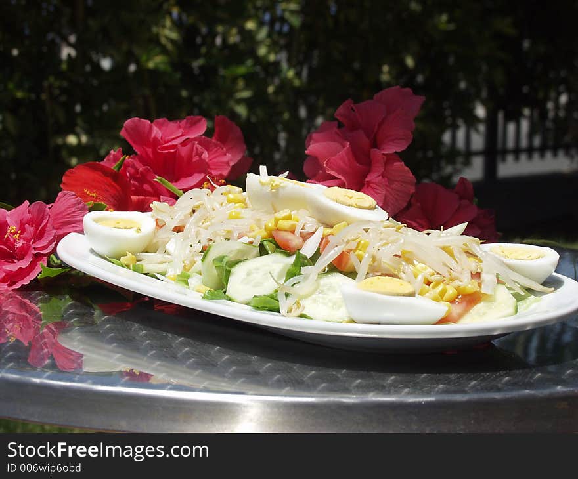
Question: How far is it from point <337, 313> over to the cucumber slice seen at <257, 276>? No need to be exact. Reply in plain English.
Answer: Point <337, 313> and the cucumber slice seen at <257, 276> are 6 cm apart.

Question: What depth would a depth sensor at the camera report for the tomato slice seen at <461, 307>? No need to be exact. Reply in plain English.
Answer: The distance between the lens and the tomato slice seen at <461, 307> is 62 cm.

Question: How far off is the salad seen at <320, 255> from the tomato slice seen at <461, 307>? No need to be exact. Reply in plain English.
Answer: The distance from the tomato slice seen at <461, 307> to the salad seen at <320, 255> is 8 cm.

